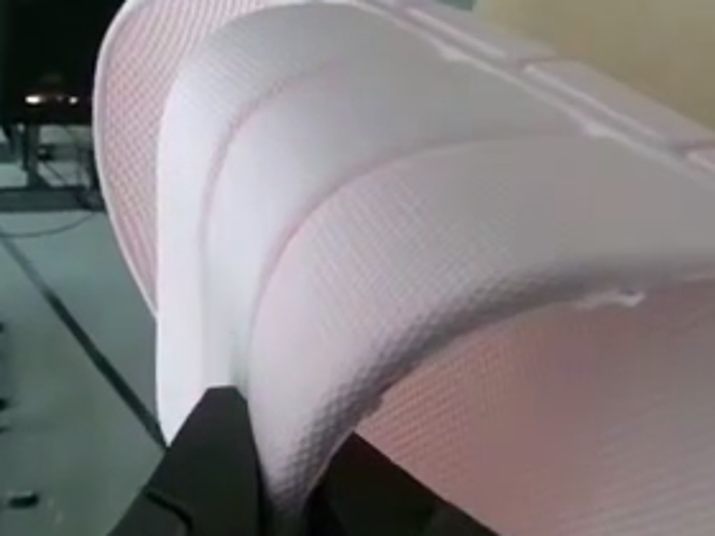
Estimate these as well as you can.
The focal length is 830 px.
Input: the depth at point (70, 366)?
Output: 295.6 centimetres
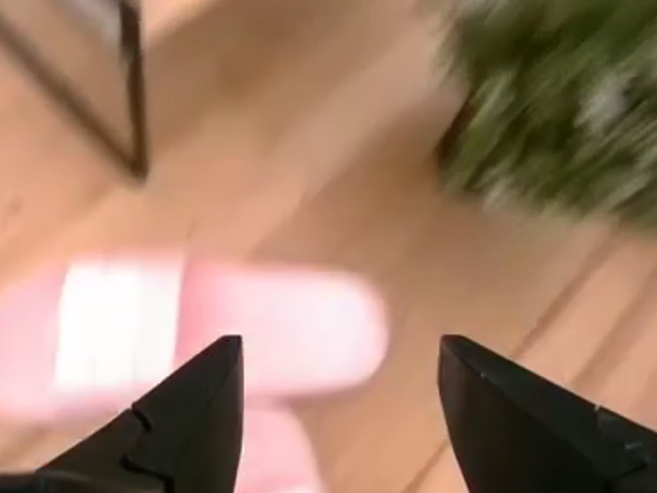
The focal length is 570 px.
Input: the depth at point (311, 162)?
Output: 41.2 centimetres
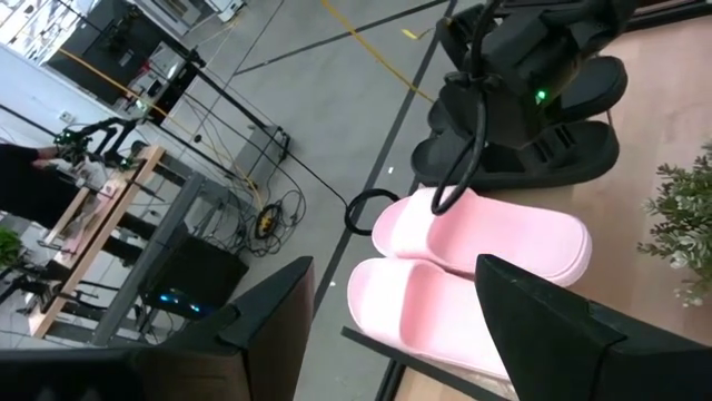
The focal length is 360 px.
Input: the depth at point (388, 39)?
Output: 281.1 centimetres
